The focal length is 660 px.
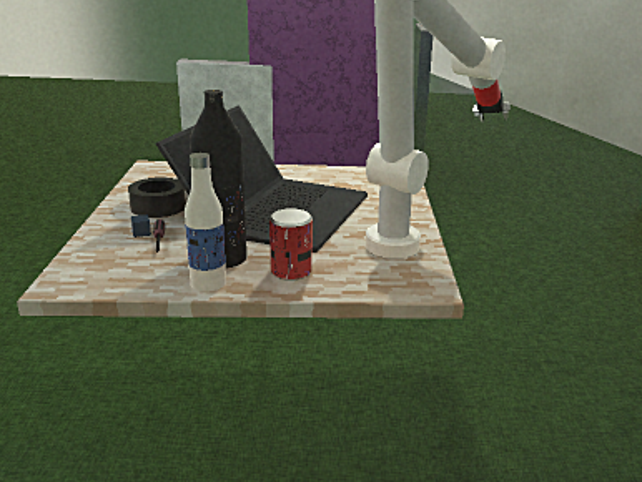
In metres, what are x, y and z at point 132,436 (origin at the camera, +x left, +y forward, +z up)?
(0.506, 1.869, -0.528)

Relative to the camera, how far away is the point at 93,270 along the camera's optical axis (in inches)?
47.89

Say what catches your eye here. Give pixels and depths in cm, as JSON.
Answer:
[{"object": "can", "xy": [291, 243], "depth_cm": 114.8}, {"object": "bottle", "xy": [205, 228], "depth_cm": 109.9}]

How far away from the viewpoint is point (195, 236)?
1107 millimetres

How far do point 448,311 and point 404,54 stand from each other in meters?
0.440

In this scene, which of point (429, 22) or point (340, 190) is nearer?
point (429, 22)

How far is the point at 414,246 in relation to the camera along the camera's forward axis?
126.2cm

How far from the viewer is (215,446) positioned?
5.995ft

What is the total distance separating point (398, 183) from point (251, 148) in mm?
480

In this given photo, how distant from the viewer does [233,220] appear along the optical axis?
3.911ft

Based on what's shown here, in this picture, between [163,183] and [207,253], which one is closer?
[207,253]

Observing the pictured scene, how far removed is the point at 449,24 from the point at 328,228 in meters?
0.464

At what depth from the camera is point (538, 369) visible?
211.3 cm

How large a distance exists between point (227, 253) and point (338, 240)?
0.238 metres

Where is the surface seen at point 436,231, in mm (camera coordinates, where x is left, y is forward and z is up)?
(-243, 1376, 19)

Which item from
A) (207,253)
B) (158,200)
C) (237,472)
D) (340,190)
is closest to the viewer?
(207,253)

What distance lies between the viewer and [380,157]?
1.209 meters

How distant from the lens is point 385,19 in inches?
41.69
